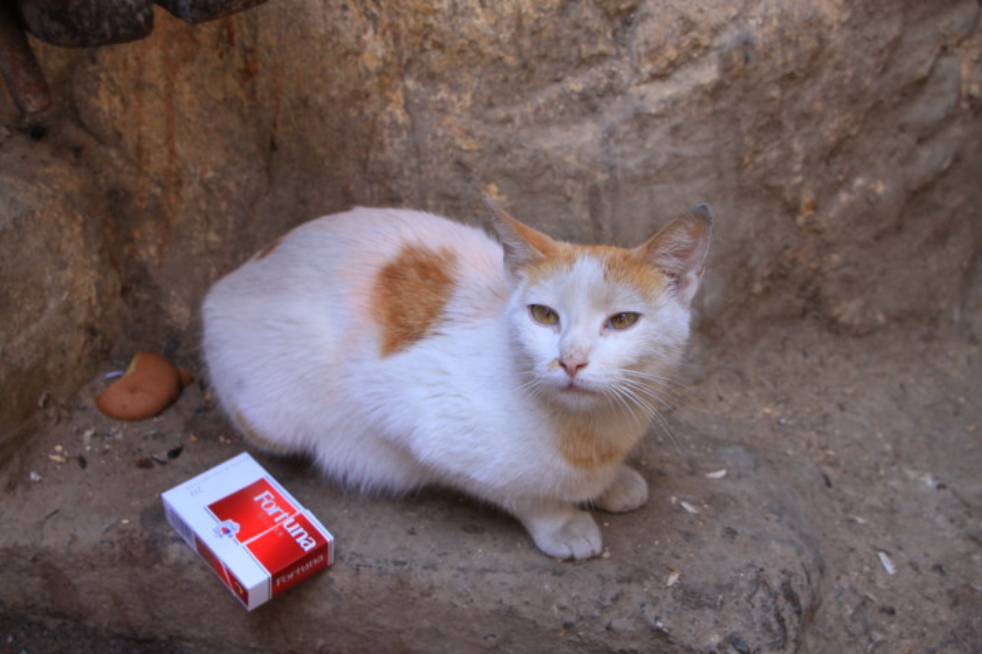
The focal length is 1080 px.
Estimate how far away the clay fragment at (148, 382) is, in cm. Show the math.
Opposite edges: (168, 358), (112, 418)
Physical size ≈ 5.3 cm
Apparent size = √((168 - 112)² + (418 - 358)²) = 82 px
Distance from the camera = focal length · physical size / apparent size = 1080 · 5.3 / 82 = 69.8 cm
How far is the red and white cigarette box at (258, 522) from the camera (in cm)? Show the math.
Opposite edges: (199, 473), (298, 582)
Physical size ≈ 7.9 cm
Apparent size = √((298 - 199)² + (582 - 473)²) = 147 px
Distance from the camera = focal length · physical size / apparent size = 1080 · 7.9 / 147 = 58.0 cm
